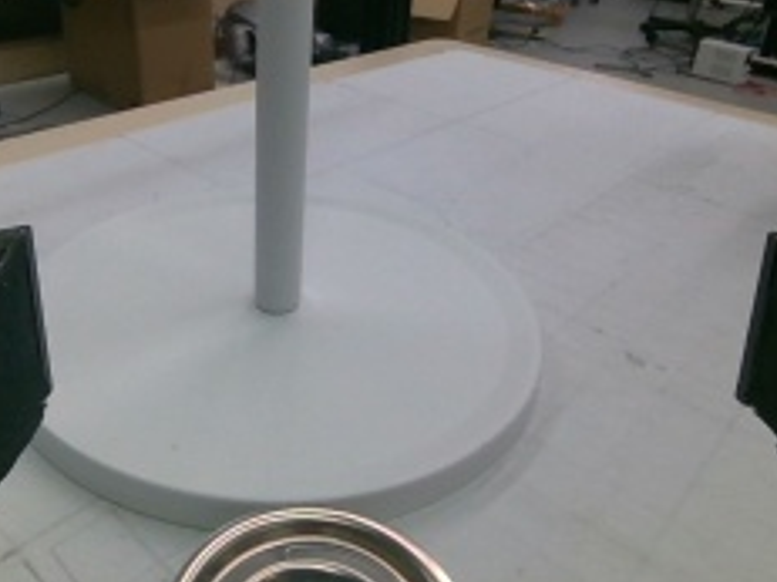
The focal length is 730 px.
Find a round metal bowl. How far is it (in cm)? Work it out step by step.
Location: (301, 563)
Edges: (190, 565), (435, 565)
Apparent span = 435 - 190 = 245 px
Physical span: about 6.3 cm
Depth = focal length * physical span / apparent span = 730 * 6.3 / 245 = 18.8 cm
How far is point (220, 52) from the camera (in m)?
2.729
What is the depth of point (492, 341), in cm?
27.7
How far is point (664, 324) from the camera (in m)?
0.312
